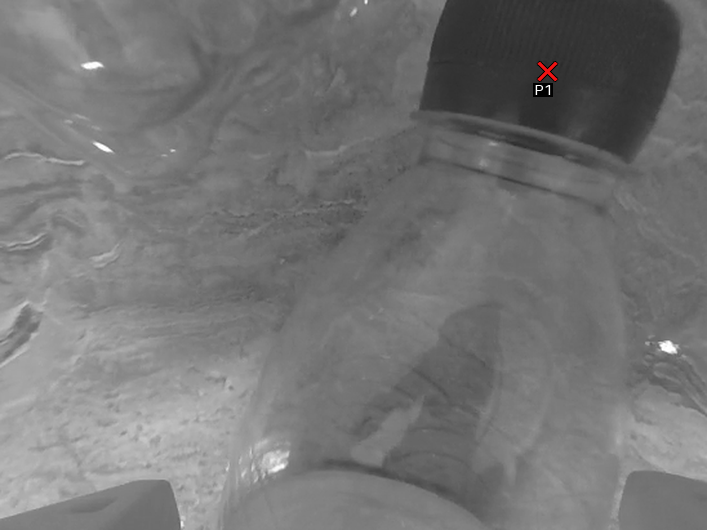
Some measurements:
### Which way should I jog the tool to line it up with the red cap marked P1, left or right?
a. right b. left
a

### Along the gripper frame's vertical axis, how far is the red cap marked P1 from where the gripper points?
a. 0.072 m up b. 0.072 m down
a

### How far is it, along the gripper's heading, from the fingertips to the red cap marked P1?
0.015 m.

